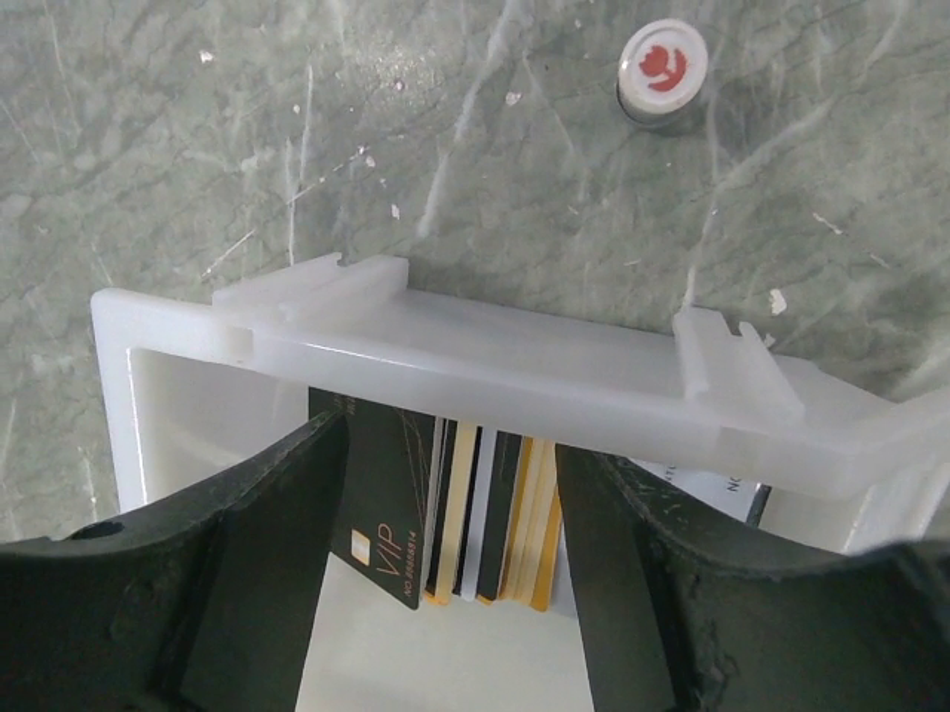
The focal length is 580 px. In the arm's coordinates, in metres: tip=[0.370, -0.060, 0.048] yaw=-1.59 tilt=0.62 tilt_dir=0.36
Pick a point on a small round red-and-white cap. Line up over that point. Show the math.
Small round red-and-white cap: at (662, 68)
Going straight down, the gripper lands at: (510, 385)
Error right in the image ≈ 0.038 m
Error up in the image ≈ 0.080 m
Image right, in the arm's axes = (cos(yaw), sin(yaw)) = (cos(-1.59), sin(-1.59)) = (-0.019, -1.000)
Image up, in the arm's axes = (-sin(yaw), cos(yaw)) = (1.000, -0.019)
Move = error right × image right + error up × image up = 0.038 × (-0.019, -1.000) + 0.080 × (1.000, -0.019) = (0.079, -0.040) m
Target = tip + move = (0.370, -0.060) + (0.079, -0.040) = (0.449, -0.100) m
Length of the move = √(0.079² + (-0.040)²) = 0.089 m
Lined up before the move (within 0.02 m)? 0.089 ≥ 0.02, so no
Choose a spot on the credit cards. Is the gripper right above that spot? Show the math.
Credit cards: at (475, 512)
Going straight down, the gripper lands at: (510, 385)
Error right in the image ≈ -0.004 m
Error up in the image ≈ -0.033 m
Image right, in the arm's axes = (cos(yaw), sin(yaw)) = (cos(-1.59), sin(-1.59)) = (-0.019, -1.000)
Image up, in the arm's axes = (-sin(yaw), cos(yaw)) = (1.000, -0.019)
Move = error right × image right + error up × image up = -0.004 × (-0.019, -1.000) + (-0.033) × (1.000, -0.019) = (-0.033, 0.005) m
Target = tip + move = (0.370, -0.060) + (-0.033, 0.005) = (0.337, -0.055) m
Length of the move = √((-0.033)² + 0.005²) = 0.033 m
Lined up (within 0.02 m)? 0.033 ≥ 0.02, so no
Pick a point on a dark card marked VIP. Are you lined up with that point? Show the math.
Dark card marked VIP: at (383, 512)
Going straight down, the gripper lands at: (510, 385)
Error right in the image ≈ -0.034 m
Error up in the image ≈ -0.038 m
Image right, in the arm's axes = (cos(yaw), sin(yaw)) = (cos(-1.59), sin(-1.59)) = (-0.019, -1.000)
Image up, in the arm's axes = (-sin(yaw), cos(yaw)) = (1.000, -0.019)
Move = error right × image right + error up × image up = -0.034 × (-0.019, -1.000) + (-0.038) × (1.000, -0.019) = (-0.037, 0.035) m
Target = tip + move = (0.370, -0.060) + (-0.037, 0.035) = (0.333, -0.025) m
Length of the move = √((-0.037)² + 0.035²) = 0.051 m
Lined up (within 0.02 m)? 0.051 ≥ 0.02, so no
